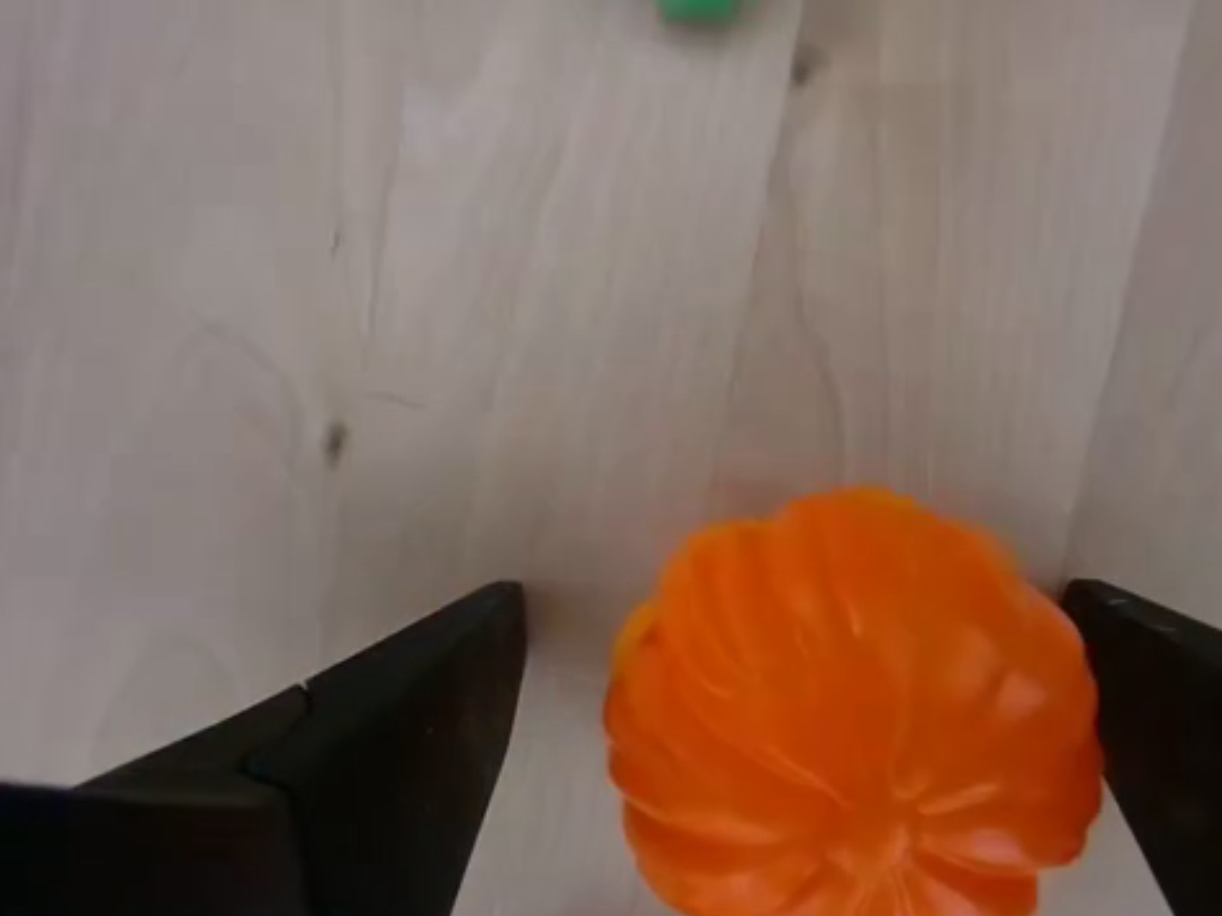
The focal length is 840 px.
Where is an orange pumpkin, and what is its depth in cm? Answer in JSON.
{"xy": [855, 744], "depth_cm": 7.9}
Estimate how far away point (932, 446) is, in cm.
10.5
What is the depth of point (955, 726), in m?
0.08
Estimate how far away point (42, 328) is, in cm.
10.4
